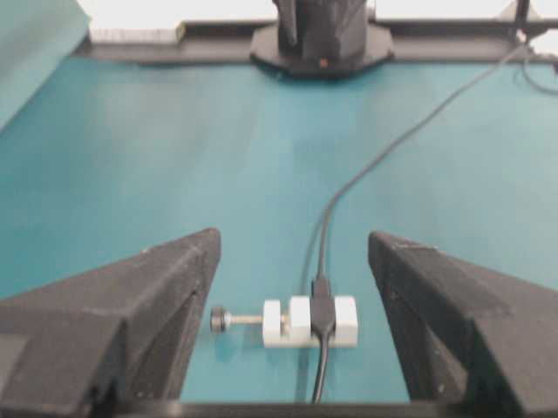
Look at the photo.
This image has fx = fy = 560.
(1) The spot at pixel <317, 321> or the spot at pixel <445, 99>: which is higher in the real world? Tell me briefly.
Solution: The spot at pixel <317, 321> is higher.
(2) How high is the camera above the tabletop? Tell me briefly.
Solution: The camera is at 28.5 cm.
